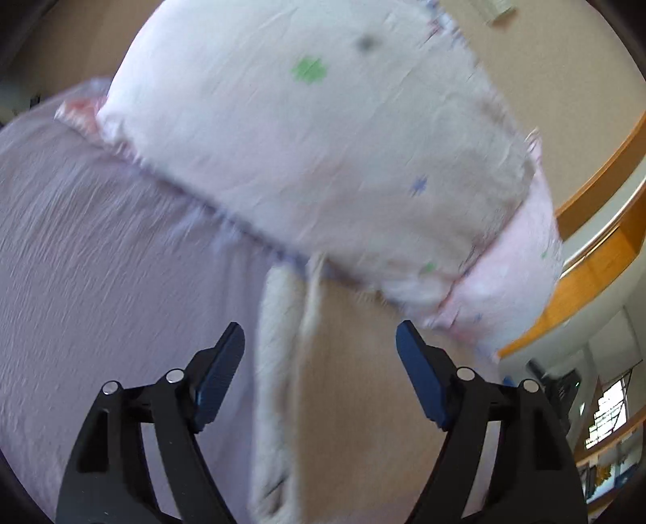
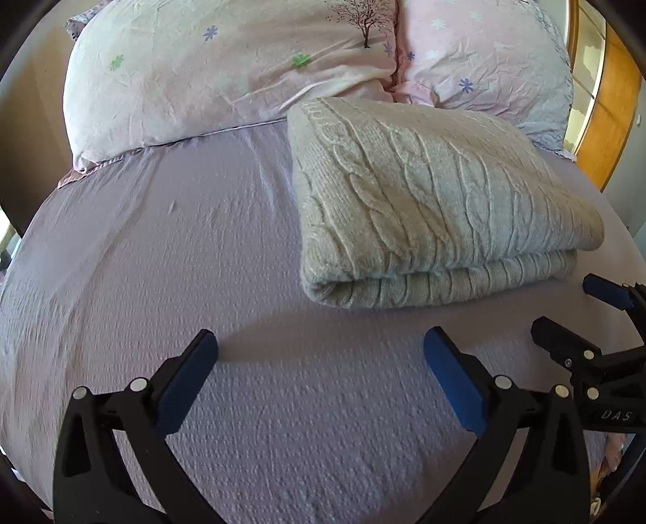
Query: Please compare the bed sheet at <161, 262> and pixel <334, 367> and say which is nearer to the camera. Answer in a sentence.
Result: In the comparison between the bed sheet at <161, 262> and pixel <334, 367>, the closer to the camera is pixel <334, 367>.
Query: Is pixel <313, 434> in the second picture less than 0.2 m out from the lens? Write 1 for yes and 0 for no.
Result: 1
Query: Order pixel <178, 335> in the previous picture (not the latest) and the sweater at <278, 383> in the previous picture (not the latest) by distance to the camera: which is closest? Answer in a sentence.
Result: Measured from the camera, the closer of pixel <178, 335> in the previous picture (not the latest) and the sweater at <278, 383> in the previous picture (not the latest) is pixel <178, 335> in the previous picture (not the latest).
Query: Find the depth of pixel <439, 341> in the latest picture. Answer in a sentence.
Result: From the lens, pixel <439, 341> in the latest picture is about 0.096 m away.
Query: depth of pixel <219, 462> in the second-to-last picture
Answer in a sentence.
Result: By my estimate, pixel <219, 462> in the second-to-last picture is 0.100 m from the camera.
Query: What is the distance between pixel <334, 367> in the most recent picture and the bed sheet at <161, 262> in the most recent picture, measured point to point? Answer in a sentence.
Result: A string stretched from pixel <334, 367> in the most recent picture to the bed sheet at <161, 262> in the most recent picture would measure 0.132 m.
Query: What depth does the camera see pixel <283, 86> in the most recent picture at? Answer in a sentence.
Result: The camera sees pixel <283, 86> in the most recent picture at a depth of 0.233 m.
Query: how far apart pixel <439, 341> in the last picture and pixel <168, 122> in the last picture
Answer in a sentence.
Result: Pixel <439, 341> in the last picture and pixel <168, 122> in the last picture are 0.341 m apart.
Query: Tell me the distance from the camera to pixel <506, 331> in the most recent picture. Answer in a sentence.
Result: Measured from the camera, pixel <506, 331> in the most recent picture is 0.114 m away.
